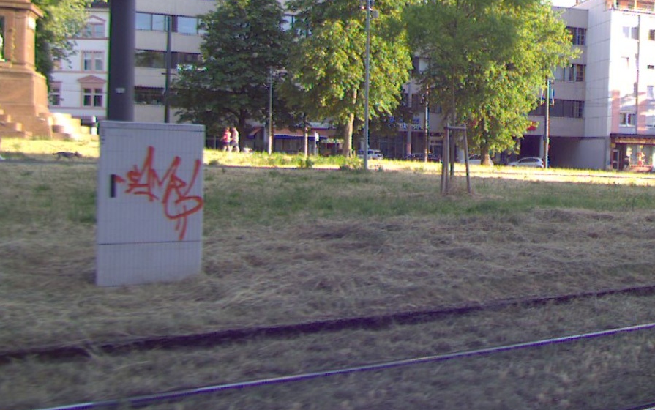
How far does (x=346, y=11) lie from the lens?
44422 mm

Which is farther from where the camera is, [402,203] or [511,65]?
[511,65]

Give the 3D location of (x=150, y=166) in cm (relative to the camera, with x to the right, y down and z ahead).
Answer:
(-149, -33, 671)

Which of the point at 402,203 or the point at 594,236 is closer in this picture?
the point at 594,236

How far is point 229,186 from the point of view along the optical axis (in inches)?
552

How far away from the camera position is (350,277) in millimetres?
6526

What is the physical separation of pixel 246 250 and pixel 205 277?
0.84m

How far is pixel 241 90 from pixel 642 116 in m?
43.3

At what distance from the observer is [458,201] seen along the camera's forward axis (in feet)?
38.6

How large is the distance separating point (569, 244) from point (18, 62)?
28659mm

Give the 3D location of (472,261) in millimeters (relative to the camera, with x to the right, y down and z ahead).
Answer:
(1451, 547, 7132)

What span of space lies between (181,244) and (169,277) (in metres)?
0.29

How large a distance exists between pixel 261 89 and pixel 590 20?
39653mm

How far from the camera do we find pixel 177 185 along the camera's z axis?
268 inches

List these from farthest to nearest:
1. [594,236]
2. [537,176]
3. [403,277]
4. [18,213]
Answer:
[537,176] → [18,213] → [594,236] → [403,277]

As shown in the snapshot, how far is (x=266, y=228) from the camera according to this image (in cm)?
844

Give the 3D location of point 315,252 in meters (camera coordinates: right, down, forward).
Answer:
(-0.10, 0.44, 7.23)

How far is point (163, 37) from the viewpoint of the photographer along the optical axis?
83.8 metres

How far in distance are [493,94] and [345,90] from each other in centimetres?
1045

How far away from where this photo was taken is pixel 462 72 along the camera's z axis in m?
51.0

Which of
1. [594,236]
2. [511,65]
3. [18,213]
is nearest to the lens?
[594,236]

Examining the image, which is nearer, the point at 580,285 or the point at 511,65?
the point at 580,285

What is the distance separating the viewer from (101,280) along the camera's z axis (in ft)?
21.7
